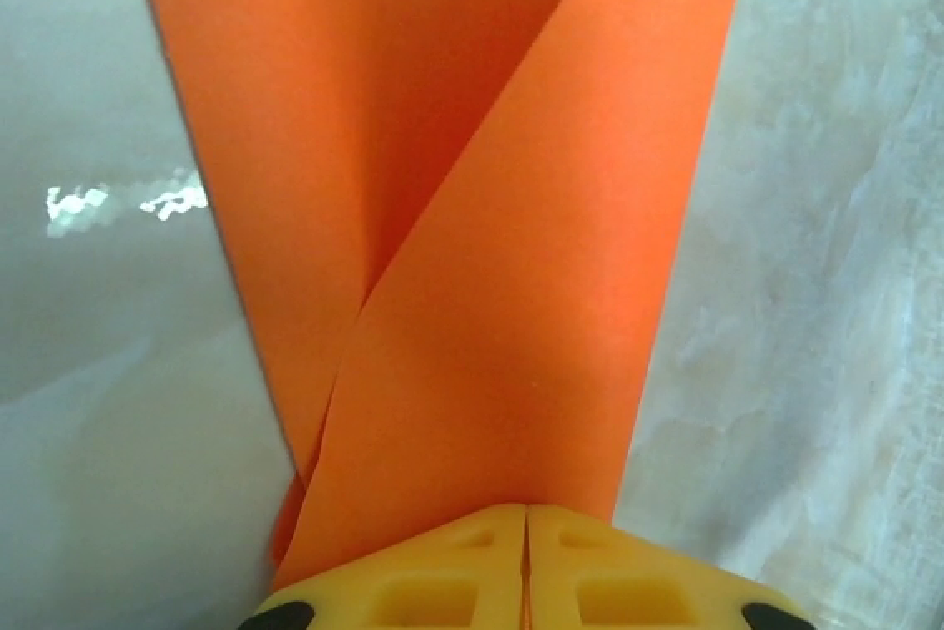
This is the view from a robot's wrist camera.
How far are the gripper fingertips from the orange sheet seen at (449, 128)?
0.057 m.
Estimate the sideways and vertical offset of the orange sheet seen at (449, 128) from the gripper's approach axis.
Left 0.009 m, up 0.056 m.
